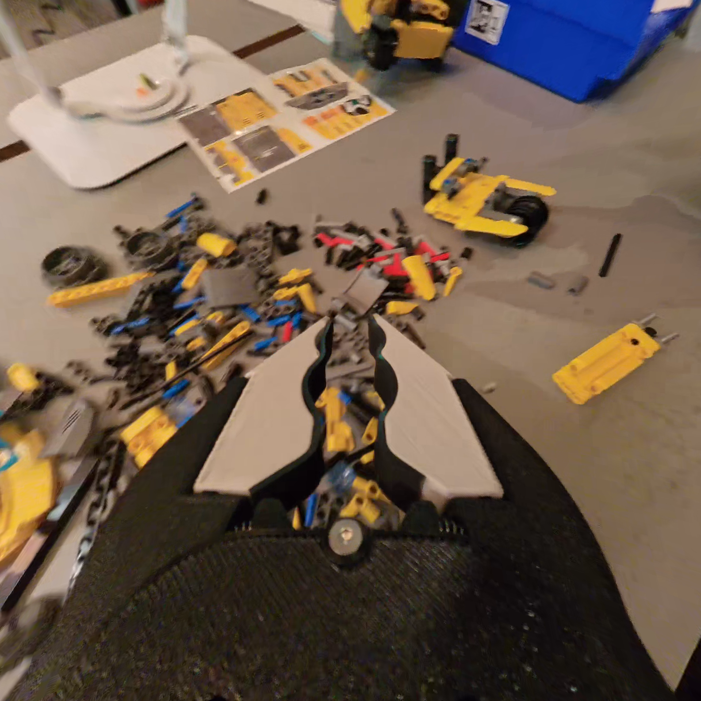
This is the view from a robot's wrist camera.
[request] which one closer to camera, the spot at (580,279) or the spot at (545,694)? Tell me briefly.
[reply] Closer: the spot at (545,694)
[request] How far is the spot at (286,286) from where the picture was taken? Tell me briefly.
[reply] 21.8 cm from the camera.
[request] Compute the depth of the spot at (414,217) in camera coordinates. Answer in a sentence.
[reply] It's roughly 24.9 cm from the lens.
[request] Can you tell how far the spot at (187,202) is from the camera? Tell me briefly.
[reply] Somewhere near 25.3 cm.
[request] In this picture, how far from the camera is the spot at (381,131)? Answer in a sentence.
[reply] The spot at (381,131) sits about 29.2 cm away.
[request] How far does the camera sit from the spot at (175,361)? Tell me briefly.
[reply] 19.0 cm.
